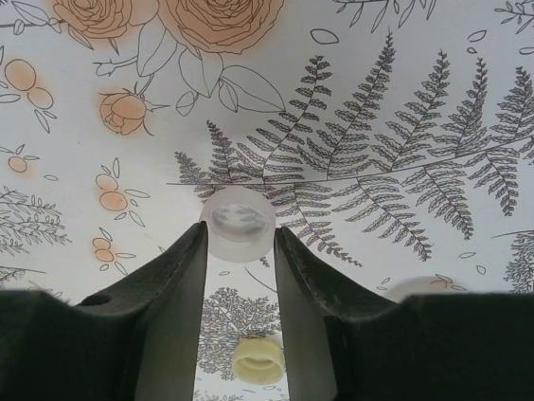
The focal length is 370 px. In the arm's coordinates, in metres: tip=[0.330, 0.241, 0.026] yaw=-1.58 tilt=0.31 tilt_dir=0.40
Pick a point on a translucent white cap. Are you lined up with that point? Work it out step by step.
Translucent white cap: at (238, 225)
Going straight down, the gripper lands at: (244, 213)
Error right in the picture ≈ -0.002 m
Error up in the picture ≈ -0.007 m
Picture right, in the arm's axes = (cos(yaw), sin(yaw)) = (cos(-1.58), sin(-1.58)) = (-0.009, -1.000)
Picture up, in the arm's axes = (-sin(yaw), cos(yaw)) = (1.000, -0.009)
Move = error right × picture right + error up × picture up = -0.002 × (-0.009, -1.000) + (-0.007) × (1.000, -0.009) = (-0.007, 0.002) m
Target = tip + move = (0.330, 0.241) + (-0.007, 0.002) = (0.323, 0.243) m
Distance to move = √((-0.007)² + 0.002²) = 0.007 m
Lined up (within 0.02 m)? 0.007 < 0.02, so yes
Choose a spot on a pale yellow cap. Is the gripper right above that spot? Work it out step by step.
Pale yellow cap: at (256, 358)
Going straight down, the gripper lands at: (244, 213)
Error right in the picture ≈ 0.008 m
Error up in the picture ≈ -0.108 m
Picture right, in the arm's axes = (cos(yaw), sin(yaw)) = (cos(-1.58), sin(-1.58)) = (-0.009, -1.000)
Picture up, in the arm's axes = (-sin(yaw), cos(yaw)) = (1.000, -0.009)
Move = error right × picture right + error up × picture up = 0.008 × (-0.009, -1.000) + (-0.108) × (1.000, -0.009) = (-0.108, -0.007) m
Target = tip + move = (0.330, 0.241) + (-0.108, -0.007) = (0.222, 0.234) m
Distance to move = √((-0.108)² + (-0.007)²) = 0.108 m
Lined up (within 0.02 m)? 0.108 ≥ 0.02, so no
